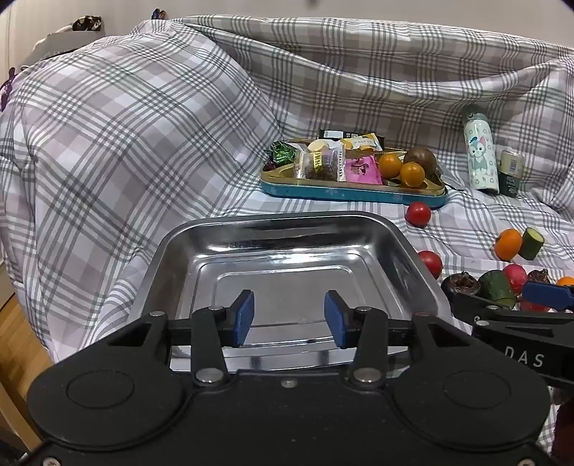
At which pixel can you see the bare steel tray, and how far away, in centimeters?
[287, 222], 29.7 centimeters

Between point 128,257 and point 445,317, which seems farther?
point 128,257

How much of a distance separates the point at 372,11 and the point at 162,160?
19.70 inches

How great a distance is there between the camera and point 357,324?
95 mm

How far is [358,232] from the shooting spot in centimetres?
30.0

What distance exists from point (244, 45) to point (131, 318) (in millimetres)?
534

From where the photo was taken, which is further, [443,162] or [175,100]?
[443,162]

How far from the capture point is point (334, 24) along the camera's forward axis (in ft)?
1.284

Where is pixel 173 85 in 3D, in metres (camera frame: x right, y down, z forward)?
(-0.184, -0.235, 0.348)

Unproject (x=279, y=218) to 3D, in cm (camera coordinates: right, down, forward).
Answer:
(-1.2, -1.6, 29.6)

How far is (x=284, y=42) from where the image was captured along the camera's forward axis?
0.449 meters

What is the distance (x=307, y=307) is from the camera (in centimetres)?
23.3

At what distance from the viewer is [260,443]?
0.039 metres

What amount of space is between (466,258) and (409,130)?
36.5cm

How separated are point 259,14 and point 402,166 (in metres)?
0.464

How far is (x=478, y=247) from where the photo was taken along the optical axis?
0.291 meters

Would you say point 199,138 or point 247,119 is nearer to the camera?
point 199,138

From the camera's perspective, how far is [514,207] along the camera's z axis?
0.355m
